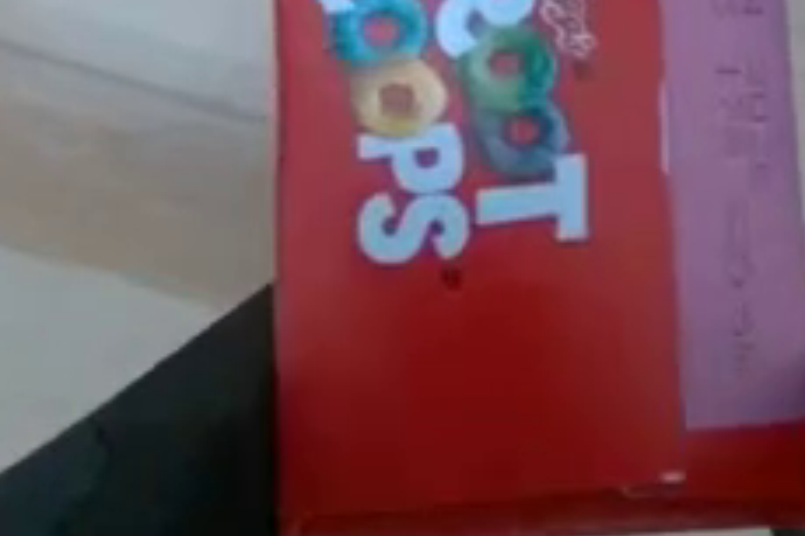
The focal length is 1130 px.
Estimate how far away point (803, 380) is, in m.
0.085
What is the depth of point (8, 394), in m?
0.167
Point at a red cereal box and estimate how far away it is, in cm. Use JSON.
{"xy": [540, 285], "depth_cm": 8.5}
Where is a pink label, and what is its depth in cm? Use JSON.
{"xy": [729, 89], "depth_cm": 8.8}
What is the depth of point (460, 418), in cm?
8.3
